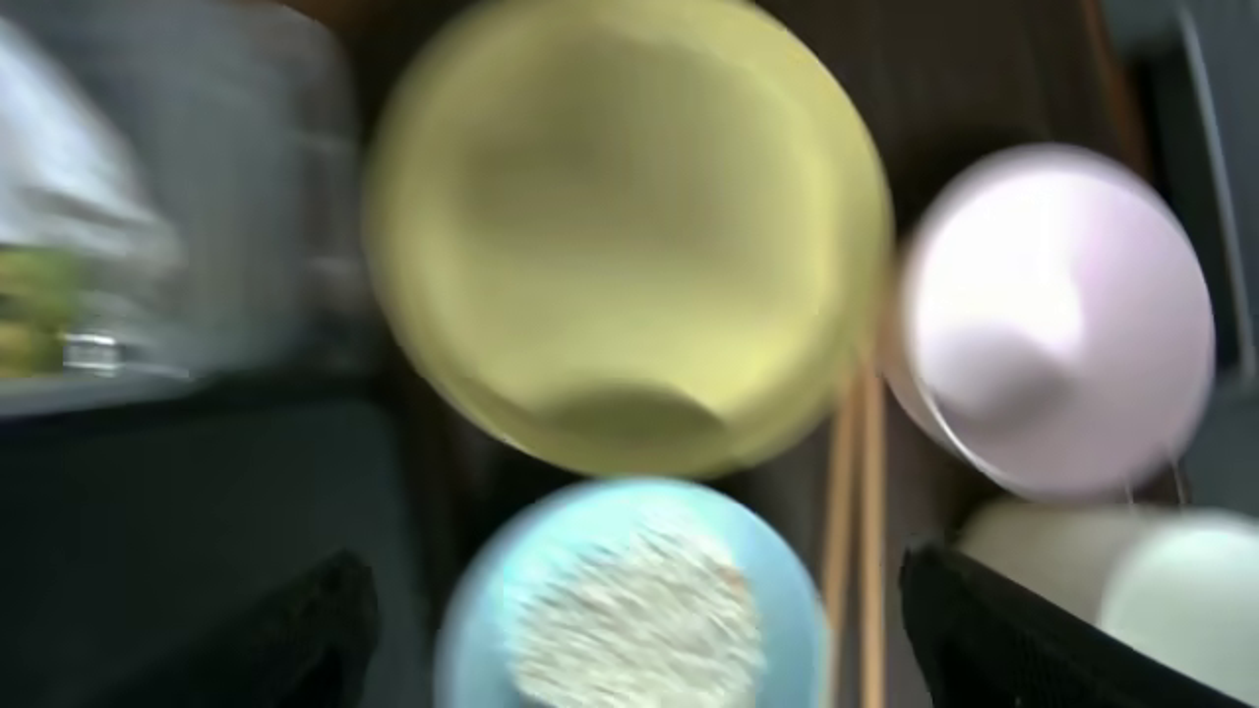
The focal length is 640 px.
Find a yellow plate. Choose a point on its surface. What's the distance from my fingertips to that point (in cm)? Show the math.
Where the fingertips would meet: pixel (628, 581), depth ≈ 9.5 cm
Yellow plate: pixel (632, 215), depth ≈ 25.2 cm
Forward = object depth - fingertip depth = 25.2 - 9.5 = 15.7 cm
Right of the fingertips ≈ 0.0 cm
Down from the fingertips ≈ -8.9 cm
Distance = √(forward² + right² + down²) = √(15.7² + 0.0² + (-8.9)²) = 18.0 cm
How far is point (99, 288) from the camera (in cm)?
20.0
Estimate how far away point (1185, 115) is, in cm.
26.6
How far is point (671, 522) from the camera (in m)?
0.240
